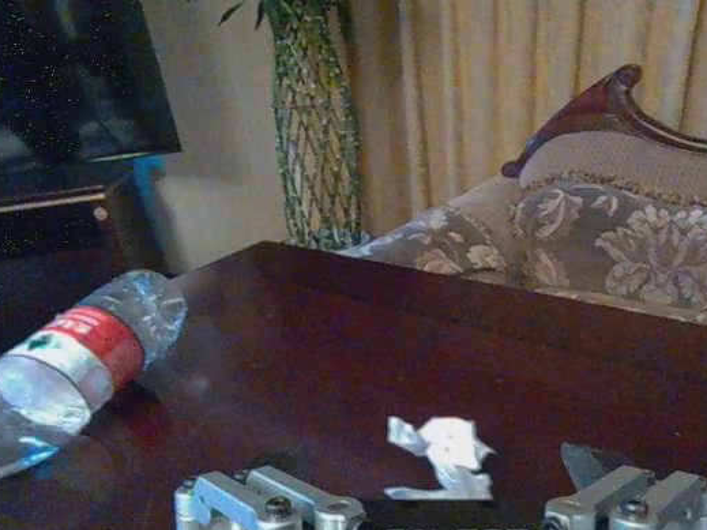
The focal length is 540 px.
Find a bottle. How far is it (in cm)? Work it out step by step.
Location: (66, 365)
Edges: (40, 330), (96, 411)
Apparent size = sqrt((96 - 40)^2 + (411 - 330)^2) = 98 px
Physical size: about 6.2 cm
Depth = focal length * physical size / apparent size = 540 * 6.2 / 98 = 34.2 cm
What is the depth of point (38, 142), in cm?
188.3
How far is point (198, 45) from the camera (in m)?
2.272
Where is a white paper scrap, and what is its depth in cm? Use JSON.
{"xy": [443, 455], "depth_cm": 25.3}
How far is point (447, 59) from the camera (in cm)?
213.0
